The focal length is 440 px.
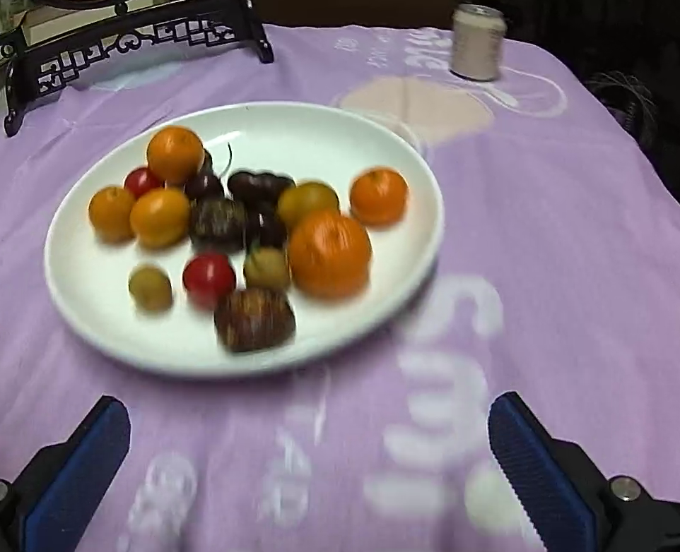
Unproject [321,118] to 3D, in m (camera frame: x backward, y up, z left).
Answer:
(-0.338, 0.128, 0.014)

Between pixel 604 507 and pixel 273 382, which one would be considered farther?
pixel 273 382

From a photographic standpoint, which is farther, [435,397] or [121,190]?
[121,190]

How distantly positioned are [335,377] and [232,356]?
0.173 ft

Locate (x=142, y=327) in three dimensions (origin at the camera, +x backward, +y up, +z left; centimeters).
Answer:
(-22.3, -2.9, 10.9)

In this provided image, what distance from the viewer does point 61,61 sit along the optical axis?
471 millimetres

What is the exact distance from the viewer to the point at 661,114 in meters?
1.007

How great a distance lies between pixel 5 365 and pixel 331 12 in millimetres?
1170

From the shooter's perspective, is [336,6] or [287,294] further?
[336,6]

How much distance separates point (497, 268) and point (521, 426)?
178mm

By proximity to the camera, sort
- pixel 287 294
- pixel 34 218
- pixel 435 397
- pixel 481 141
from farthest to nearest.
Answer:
pixel 481 141, pixel 34 218, pixel 287 294, pixel 435 397

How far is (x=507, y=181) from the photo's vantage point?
320 millimetres

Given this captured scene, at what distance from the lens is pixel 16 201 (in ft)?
1.042

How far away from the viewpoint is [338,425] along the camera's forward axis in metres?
0.194

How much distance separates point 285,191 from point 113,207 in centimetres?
11.2

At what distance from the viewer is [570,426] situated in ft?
0.610

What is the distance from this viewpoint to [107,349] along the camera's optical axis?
0.181m

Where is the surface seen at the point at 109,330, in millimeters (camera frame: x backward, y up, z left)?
(-211, -30, 124)

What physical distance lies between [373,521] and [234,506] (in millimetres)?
60

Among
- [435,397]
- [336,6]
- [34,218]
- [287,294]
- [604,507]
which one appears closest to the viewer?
[604,507]

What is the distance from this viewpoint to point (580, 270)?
25.5 cm

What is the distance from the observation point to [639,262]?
258 millimetres

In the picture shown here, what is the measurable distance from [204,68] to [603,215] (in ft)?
1.677
